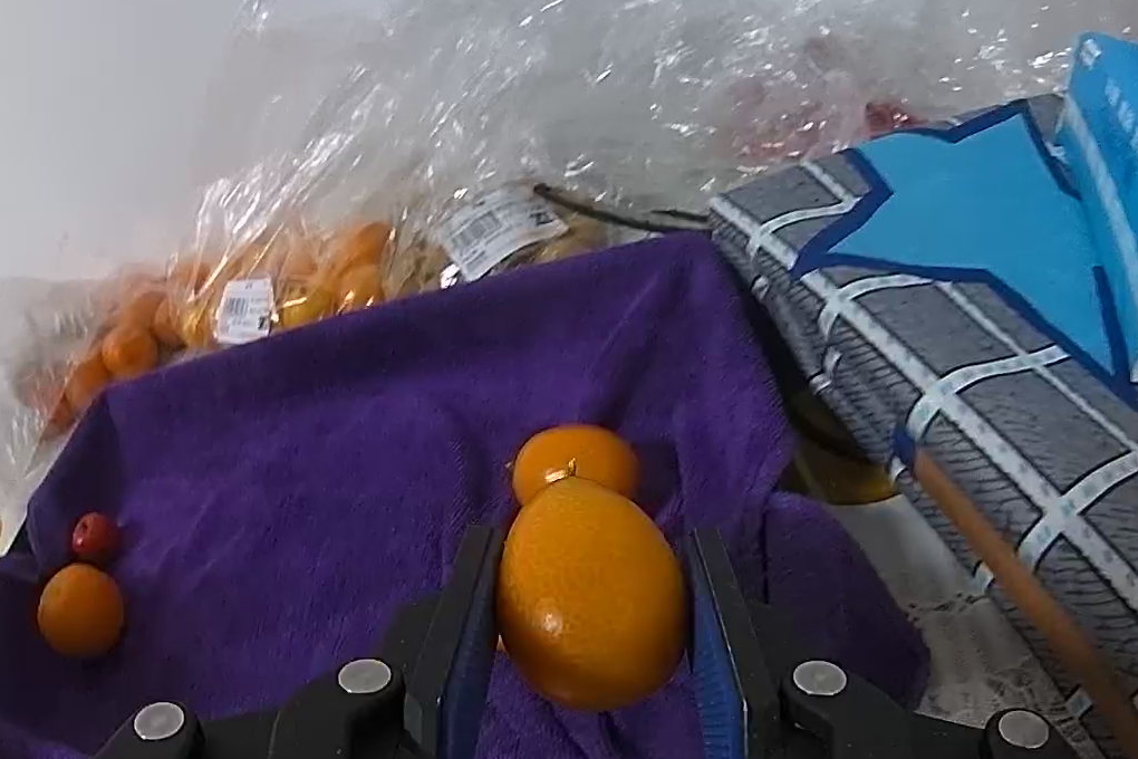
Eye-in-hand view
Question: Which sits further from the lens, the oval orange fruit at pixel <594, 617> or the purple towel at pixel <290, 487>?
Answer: purple towel

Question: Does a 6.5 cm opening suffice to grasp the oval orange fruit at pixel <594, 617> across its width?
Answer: yep

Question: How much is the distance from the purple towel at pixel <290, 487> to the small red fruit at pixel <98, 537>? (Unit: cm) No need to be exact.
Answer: 10

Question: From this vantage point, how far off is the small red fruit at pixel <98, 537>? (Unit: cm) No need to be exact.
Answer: 24

